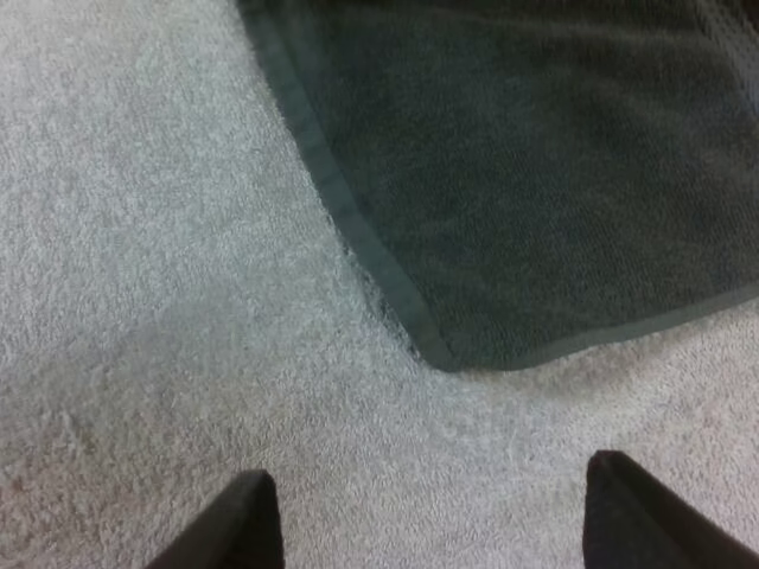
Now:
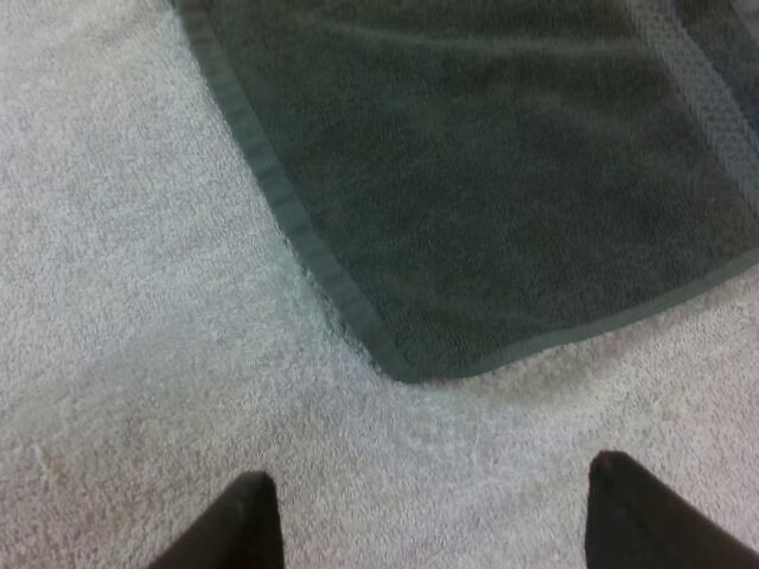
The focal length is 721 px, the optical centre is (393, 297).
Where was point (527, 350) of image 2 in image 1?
[570, 345]
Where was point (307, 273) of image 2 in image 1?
[349, 252]
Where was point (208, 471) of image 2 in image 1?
[239, 449]
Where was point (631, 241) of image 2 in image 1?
[684, 239]
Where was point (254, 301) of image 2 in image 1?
[293, 279]
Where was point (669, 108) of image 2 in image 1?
[732, 104]
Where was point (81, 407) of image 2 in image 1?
[112, 376]
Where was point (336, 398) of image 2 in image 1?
[372, 383]
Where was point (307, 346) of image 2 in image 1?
[345, 328]
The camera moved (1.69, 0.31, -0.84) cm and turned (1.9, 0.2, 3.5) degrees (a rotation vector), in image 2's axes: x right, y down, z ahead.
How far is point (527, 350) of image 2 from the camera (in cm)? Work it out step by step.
Match in image 1: (570, 345)
Lens distortion: small
Corrected for the turn = (570, 345) rotated by (-1.9, -0.2, -3.5) degrees = (571, 358)
Shift in x = 571 − 527 = 44 px
Pixels from centre = 571 − 393 = 178 px
Depth = (focal length × move right − pixels from centre × move ahead) / shift = (721 × 1.69 − 178 × (-0.84)) / 44 = (1218.49 − (-149.52)) / 44 = 1368.01 / 44 = 31.1 cm
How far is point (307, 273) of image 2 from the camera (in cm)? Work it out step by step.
Match in image 1: (349, 252)
Lens distortion: small
Corrected for the turn = (349, 252) rotated by (-1.9, -0.2, -3.5) degrees = (345, 279)
Shift in x = 345 − 307 = 38 px
Pixels from centre = 345 − 393 = -48 px
Depth = (focal length × move right − pixels from centre × move ahead) / shift = (721 × 1.69 − (-48) × (-0.84)) / 38 = (1218.49 − 40.32) / 38 = 1178.17 / 38 = 31.0 cm
